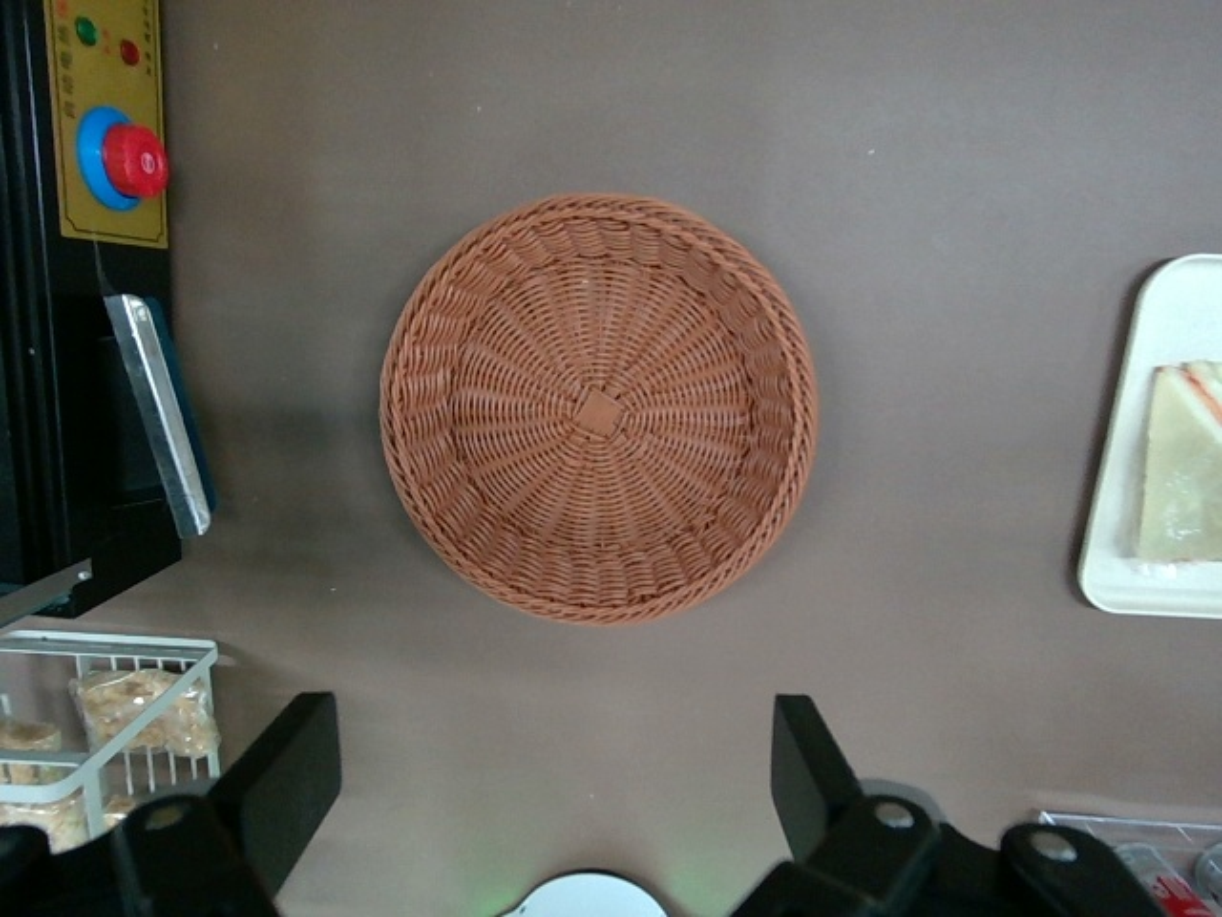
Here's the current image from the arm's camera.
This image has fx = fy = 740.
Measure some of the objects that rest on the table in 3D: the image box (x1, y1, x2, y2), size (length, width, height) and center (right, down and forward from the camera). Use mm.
round wicker basket: [380, 195, 817, 625]; [282, 281, 58]; [-8, -31, 523] mm

